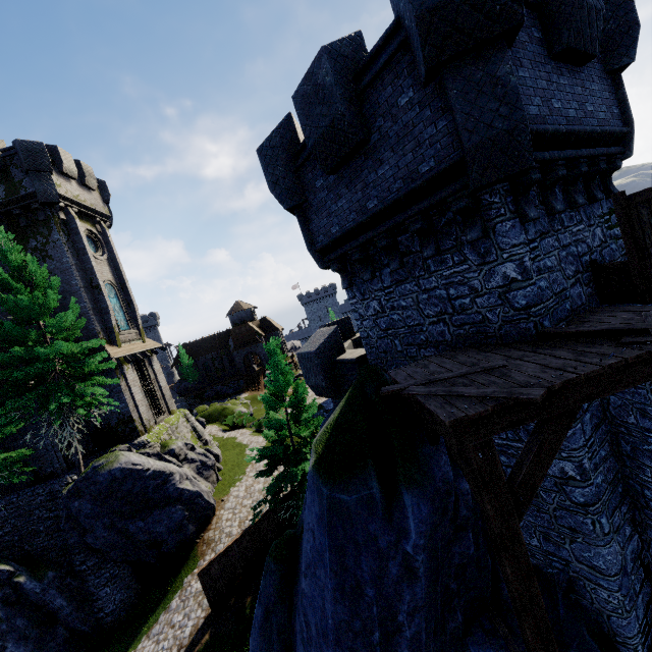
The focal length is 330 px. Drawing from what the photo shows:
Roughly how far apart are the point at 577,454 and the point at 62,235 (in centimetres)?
2797

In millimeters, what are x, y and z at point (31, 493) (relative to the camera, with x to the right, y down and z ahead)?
(-16850, 9574, 18625)

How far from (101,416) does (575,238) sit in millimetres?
26410

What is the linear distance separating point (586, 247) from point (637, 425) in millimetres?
3502

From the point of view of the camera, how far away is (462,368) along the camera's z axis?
5.43m

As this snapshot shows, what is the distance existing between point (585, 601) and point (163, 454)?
21.0m

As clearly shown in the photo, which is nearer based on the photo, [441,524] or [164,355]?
[441,524]

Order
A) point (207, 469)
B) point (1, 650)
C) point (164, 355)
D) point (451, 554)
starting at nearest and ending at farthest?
point (451, 554)
point (1, 650)
point (207, 469)
point (164, 355)

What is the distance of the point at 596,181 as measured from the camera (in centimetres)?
737

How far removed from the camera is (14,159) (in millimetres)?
20188

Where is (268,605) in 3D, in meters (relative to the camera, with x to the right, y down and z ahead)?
(-1.71, 8.30, 9.67)

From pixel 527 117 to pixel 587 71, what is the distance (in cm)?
361

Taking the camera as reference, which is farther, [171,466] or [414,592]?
[171,466]

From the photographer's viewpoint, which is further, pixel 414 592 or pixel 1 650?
pixel 1 650

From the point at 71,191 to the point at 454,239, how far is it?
27.3 metres

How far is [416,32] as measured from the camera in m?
4.63

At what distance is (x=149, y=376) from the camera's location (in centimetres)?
2545

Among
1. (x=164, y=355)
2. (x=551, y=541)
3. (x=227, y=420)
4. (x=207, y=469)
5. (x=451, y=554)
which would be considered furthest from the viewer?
(x=164, y=355)

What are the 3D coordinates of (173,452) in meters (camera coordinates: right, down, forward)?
(-10.26, 8.54, 21.95)

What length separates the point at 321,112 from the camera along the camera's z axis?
6.57m

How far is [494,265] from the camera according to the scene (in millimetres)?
5727

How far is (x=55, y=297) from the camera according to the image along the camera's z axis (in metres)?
16.0

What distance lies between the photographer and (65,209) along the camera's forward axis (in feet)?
72.4
